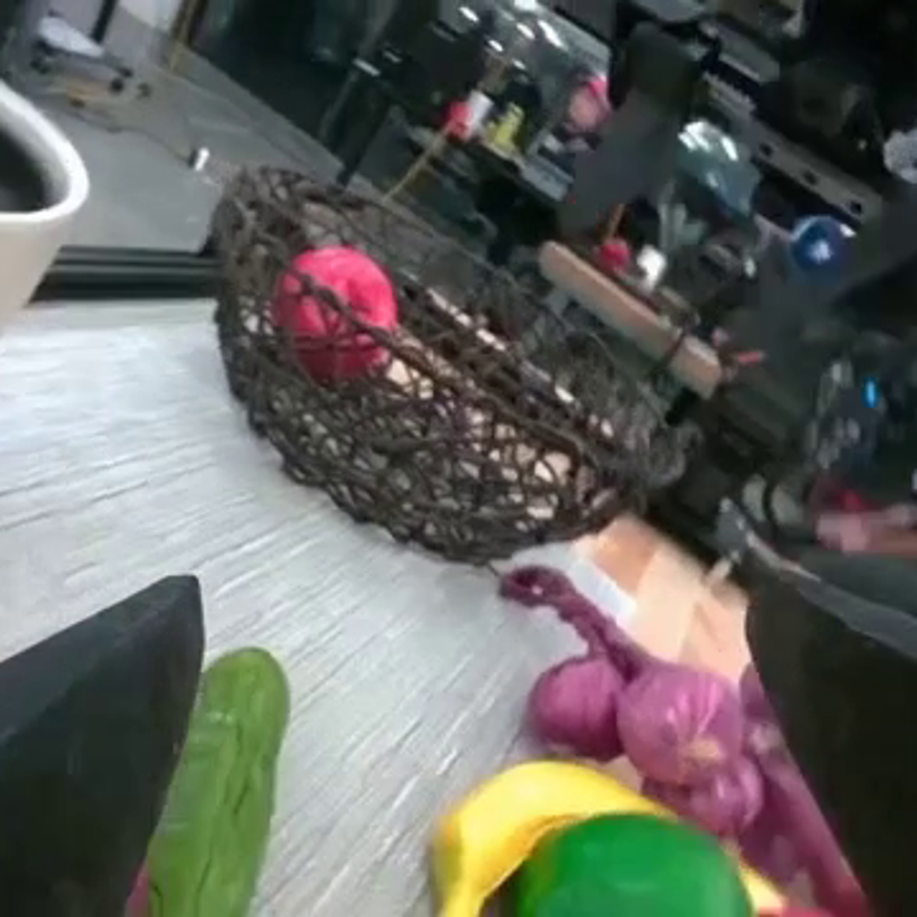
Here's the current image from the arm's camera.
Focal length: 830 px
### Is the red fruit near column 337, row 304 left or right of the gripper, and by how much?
1.5 in to the left

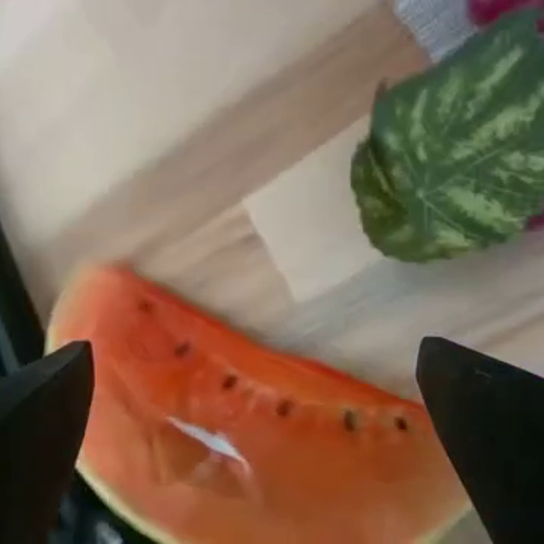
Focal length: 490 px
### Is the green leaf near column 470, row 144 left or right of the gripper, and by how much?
1.7 in to the right

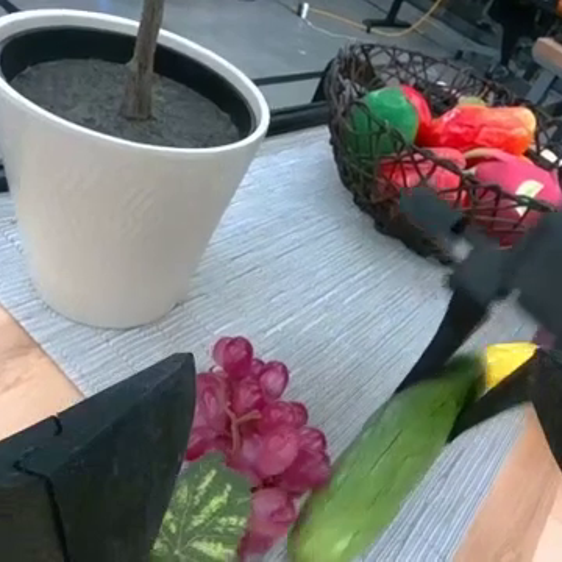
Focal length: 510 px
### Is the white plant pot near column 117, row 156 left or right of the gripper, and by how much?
3.6 in to the left

